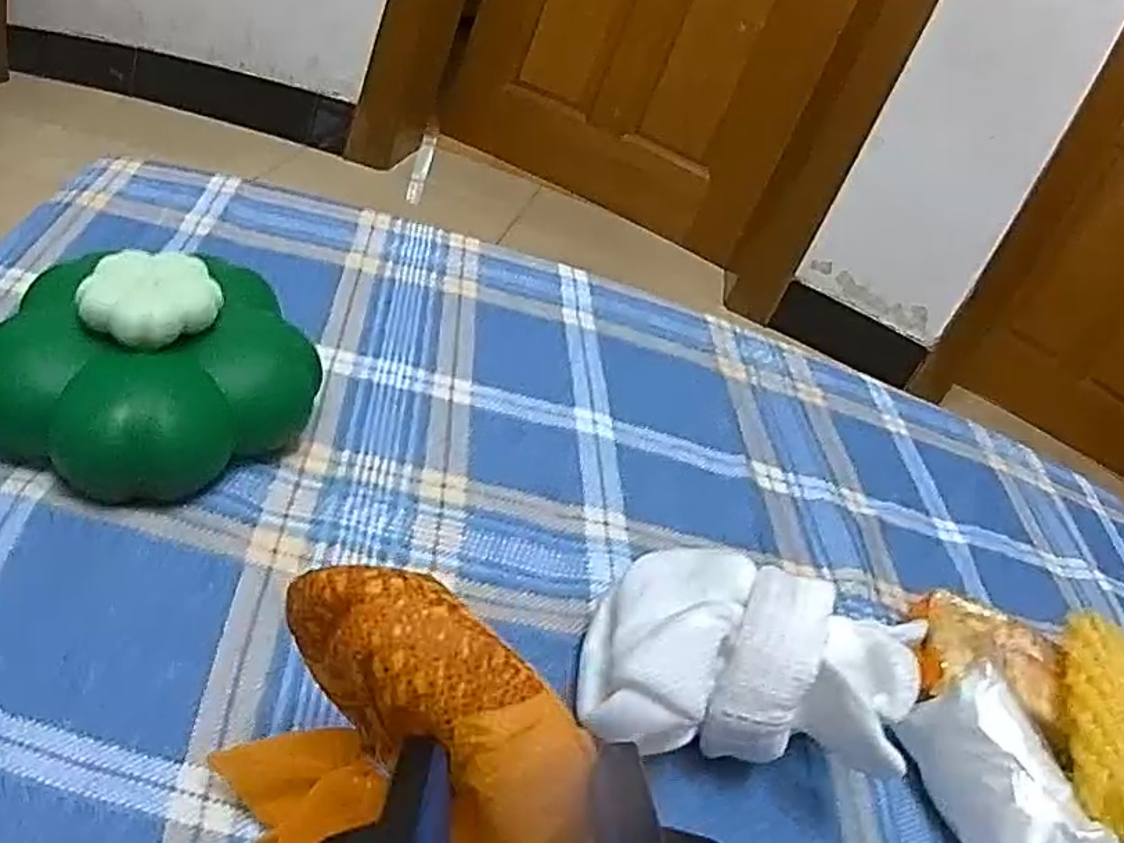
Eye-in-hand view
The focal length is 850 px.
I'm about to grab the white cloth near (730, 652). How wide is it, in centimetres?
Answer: 4.4 centimeters
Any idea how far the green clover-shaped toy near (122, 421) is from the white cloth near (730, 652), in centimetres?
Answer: 14.7 centimeters
